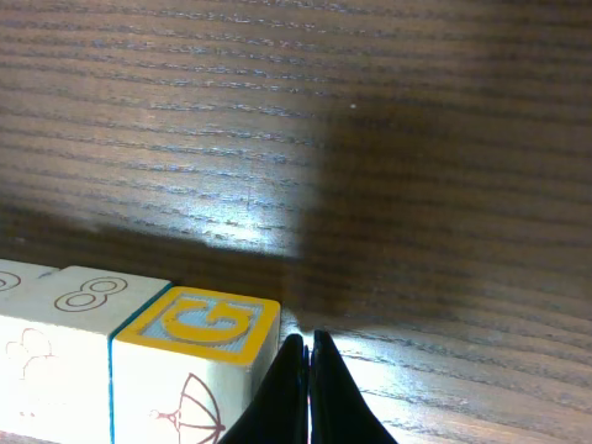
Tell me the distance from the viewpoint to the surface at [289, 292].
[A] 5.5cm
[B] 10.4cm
B

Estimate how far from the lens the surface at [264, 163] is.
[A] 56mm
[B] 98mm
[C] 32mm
B

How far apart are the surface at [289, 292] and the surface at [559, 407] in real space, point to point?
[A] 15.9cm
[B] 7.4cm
B

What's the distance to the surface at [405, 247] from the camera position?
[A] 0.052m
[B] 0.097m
B

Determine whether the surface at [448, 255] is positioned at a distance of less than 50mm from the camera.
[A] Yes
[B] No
B

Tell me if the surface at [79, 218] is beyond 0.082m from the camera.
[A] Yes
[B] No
A

